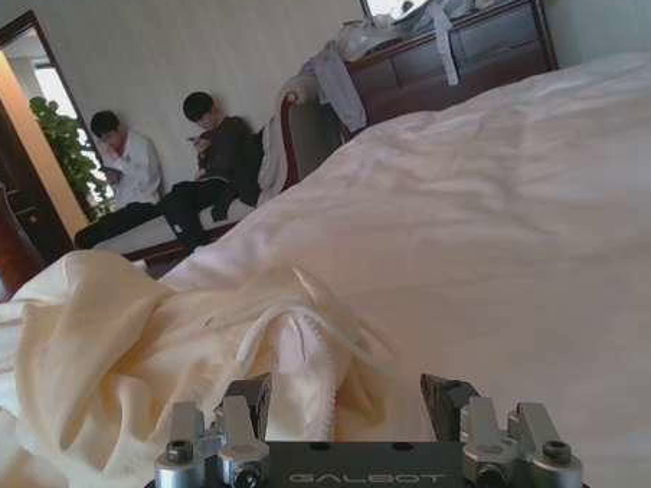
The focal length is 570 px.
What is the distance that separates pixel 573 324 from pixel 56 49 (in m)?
4.747

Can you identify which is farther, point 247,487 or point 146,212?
point 146,212

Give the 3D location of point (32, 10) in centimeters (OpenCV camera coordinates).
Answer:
(-218.4, -173.9, 420.6)

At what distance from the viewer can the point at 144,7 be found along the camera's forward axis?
12.773ft

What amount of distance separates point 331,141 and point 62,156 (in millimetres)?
3333

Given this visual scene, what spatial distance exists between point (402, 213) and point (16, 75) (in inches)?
199.63

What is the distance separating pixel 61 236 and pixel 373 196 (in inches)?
191.79

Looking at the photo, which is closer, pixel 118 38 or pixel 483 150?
pixel 483 150

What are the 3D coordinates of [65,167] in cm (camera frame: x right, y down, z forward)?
(-254.7, -74.6, 550.4)

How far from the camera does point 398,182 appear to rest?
2.673 feet

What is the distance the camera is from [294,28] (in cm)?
360.0

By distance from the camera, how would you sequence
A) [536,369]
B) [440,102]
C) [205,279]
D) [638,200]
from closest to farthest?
[536,369], [638,200], [205,279], [440,102]

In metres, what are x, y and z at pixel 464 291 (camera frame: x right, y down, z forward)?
(0.102, 0.035, 0.415)

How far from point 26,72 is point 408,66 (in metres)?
3.364

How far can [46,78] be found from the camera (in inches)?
179.00

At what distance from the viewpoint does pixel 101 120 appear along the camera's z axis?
160.00 inches

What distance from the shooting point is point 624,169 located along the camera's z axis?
0.523 meters

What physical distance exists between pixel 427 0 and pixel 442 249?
2.748m

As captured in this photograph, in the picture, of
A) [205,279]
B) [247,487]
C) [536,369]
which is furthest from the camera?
[205,279]

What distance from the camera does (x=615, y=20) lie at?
302.2cm

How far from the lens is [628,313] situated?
318 millimetres

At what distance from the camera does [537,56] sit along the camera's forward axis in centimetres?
277.3
